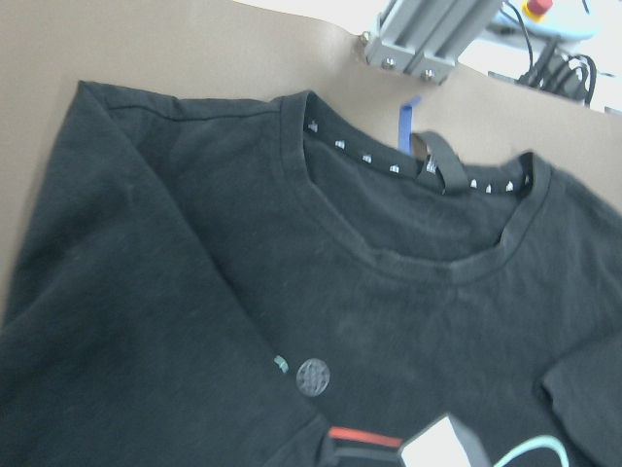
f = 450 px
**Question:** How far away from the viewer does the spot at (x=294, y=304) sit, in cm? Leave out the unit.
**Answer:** 25.6

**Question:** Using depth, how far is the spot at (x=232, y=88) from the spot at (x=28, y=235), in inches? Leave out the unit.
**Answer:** 5.9

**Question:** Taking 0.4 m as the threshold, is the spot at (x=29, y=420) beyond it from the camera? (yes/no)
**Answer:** no

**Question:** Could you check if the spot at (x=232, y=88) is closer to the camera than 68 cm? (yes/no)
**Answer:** yes

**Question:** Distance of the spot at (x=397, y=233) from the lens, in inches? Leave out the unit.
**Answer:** 11.6

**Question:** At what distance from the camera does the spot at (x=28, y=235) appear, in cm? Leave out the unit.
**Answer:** 22.3

